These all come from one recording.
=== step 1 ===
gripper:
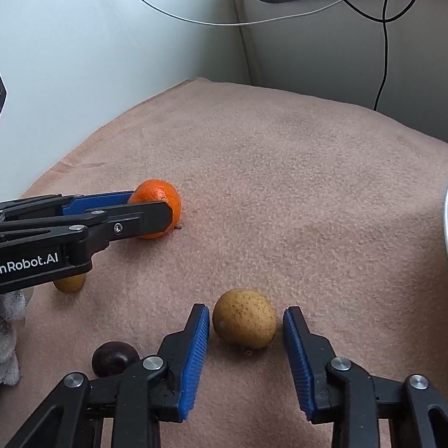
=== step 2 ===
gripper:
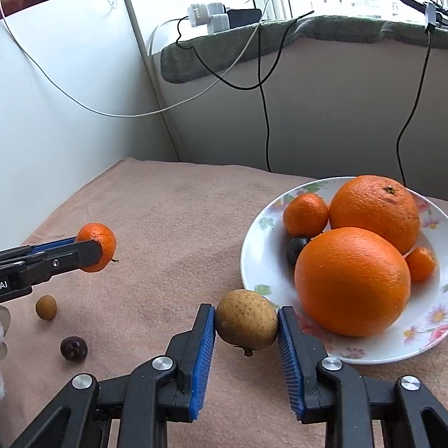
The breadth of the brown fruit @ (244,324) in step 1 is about 30mm.
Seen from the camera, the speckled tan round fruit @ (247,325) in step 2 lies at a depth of 108mm.
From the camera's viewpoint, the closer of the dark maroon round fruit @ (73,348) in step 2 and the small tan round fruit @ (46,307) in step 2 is the dark maroon round fruit.
